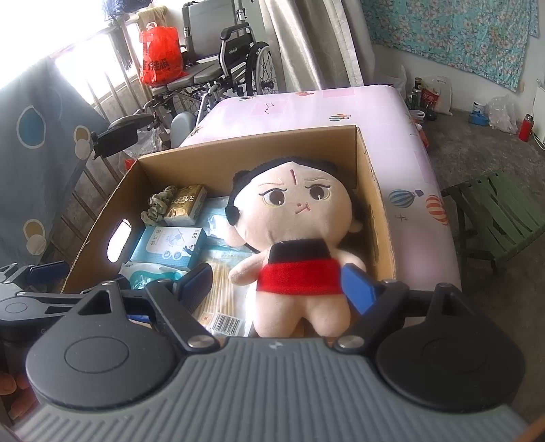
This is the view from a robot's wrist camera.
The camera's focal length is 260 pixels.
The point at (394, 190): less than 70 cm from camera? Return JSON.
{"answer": true}
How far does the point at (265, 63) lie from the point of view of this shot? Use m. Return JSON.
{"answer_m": 1.549}
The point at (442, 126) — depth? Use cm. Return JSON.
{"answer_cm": 157.2}
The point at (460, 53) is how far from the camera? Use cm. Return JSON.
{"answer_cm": 126.5}
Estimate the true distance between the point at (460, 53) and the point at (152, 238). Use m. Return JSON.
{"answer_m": 2.251}
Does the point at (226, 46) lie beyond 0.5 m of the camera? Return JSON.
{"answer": true}
